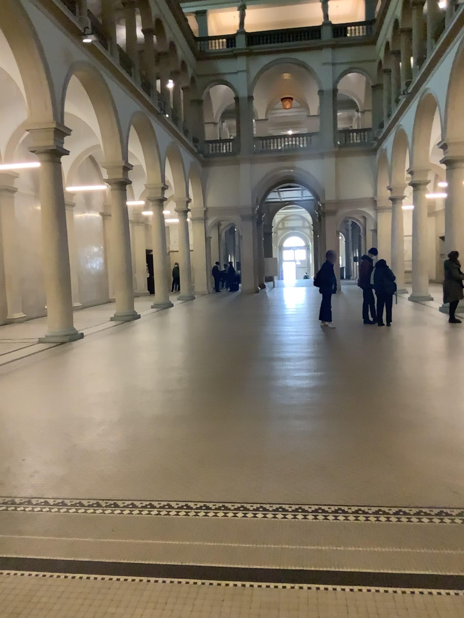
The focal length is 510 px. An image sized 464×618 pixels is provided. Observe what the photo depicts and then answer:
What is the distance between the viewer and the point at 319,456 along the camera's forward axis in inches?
160

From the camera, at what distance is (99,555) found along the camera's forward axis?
9.25ft

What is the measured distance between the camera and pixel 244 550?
9.14 feet

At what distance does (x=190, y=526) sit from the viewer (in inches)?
121

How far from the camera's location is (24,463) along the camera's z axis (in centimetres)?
411

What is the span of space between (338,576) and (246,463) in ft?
4.99

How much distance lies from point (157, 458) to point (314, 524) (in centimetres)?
156

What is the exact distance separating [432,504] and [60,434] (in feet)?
10.5

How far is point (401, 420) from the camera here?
4781 millimetres

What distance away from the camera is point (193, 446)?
438 cm

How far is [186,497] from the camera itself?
3.47m

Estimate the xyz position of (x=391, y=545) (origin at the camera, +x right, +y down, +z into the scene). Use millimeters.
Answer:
(874, 1326, 2787)

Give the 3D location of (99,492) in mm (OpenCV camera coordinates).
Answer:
(-916, 1323, 3557)

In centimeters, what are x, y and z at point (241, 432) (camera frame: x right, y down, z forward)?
(10, 119, 468)

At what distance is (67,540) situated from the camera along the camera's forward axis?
296cm
